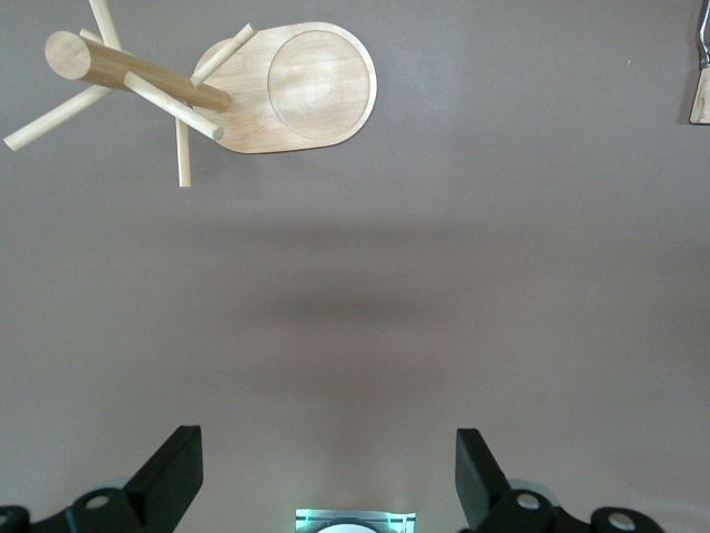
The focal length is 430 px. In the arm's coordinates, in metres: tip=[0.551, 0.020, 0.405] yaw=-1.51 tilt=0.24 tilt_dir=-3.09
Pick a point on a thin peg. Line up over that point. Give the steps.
Thin peg: at (134, 82)
Going straight down, the gripper lands at: (350, 216)
Error right in the image ~ -0.133 m
Error up in the image ~ 0.141 m
Image right, in the arm's axes = (cos(yaw), sin(yaw)) = (cos(-1.51), sin(-1.51)) = (0.061, -0.998)
Image up, in the arm's axes = (-sin(yaw), cos(yaw)) = (0.998, 0.061)
Move = error right * image right + error up * image up = -0.133 * (0.061, -0.998) + 0.141 * (0.998, 0.061) = (0.133, 0.141) m
Target = tip + move = (0.551, 0.020) + (0.133, 0.141) = (0.684, 0.161) m
Length of the move = sqrt(0.133**2 + 0.141**2) = 0.194 m
Already lined up (within 0.02 m)? 0.194 >= 0.02, so no
